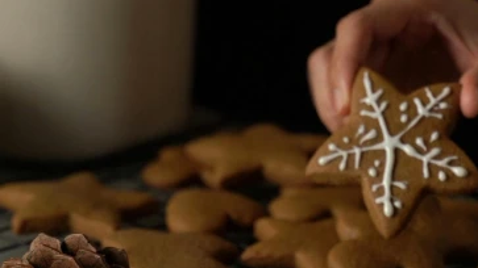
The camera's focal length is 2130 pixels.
which is nearer, the surface at (253, 80) or the white icing snowflake Answer: The white icing snowflake
Which is the more faraway one, the star-shaped cookie located at (397, 149) or the surface at (281, 65)? Answer: The surface at (281, 65)
How far is the surface at (38, 57) away from the star-shaped cookie located at (397, 149)? Answer: ~235 mm
How far is the surface at (38, 57) from me, looking through this camera? Answer: ~1104 mm
